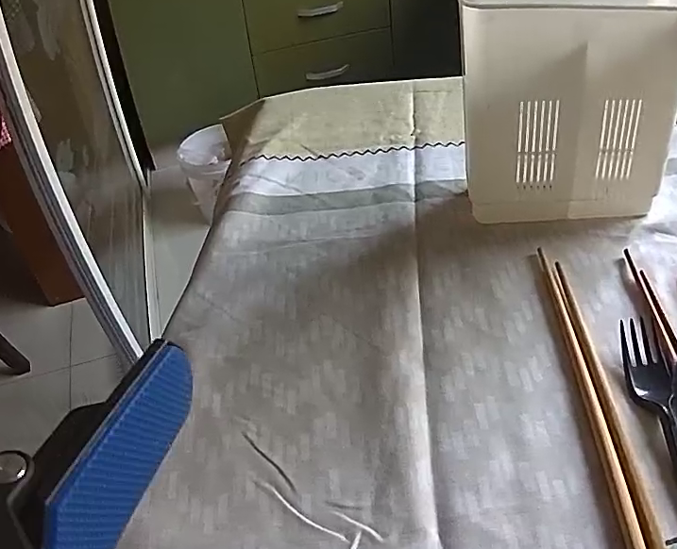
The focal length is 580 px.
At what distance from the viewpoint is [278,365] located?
1.076ft

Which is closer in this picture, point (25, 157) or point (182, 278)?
point (25, 157)

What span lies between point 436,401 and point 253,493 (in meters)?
0.105

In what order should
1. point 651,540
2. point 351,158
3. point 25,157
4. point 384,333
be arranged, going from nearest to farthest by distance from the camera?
point 651,540 < point 384,333 < point 351,158 < point 25,157

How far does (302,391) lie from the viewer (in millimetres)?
312

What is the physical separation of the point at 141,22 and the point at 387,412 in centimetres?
160.0

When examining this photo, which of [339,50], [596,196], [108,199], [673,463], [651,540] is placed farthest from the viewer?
[339,50]

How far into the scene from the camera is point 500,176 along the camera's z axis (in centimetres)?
35.9

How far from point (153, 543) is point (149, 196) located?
1643 millimetres

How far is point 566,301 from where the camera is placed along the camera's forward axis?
1.066 feet

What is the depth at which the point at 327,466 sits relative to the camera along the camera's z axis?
276 mm

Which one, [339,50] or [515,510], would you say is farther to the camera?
[339,50]

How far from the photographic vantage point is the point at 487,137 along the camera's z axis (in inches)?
13.39

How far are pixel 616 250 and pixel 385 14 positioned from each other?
1.609 meters

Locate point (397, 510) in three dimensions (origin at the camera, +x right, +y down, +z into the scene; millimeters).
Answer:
(23, 110, 254)

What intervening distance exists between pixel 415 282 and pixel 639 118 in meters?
0.174

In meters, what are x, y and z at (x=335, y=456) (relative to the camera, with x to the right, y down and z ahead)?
(-0.003, 0.090, 0.280)

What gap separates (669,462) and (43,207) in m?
0.839

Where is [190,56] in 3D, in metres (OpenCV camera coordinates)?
(-0.473, -0.648, 1.657)

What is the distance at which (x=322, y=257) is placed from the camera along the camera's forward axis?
388 mm

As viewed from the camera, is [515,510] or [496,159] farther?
[496,159]

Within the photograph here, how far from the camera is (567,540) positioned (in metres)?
0.227

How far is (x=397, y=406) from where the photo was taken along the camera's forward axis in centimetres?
29.6
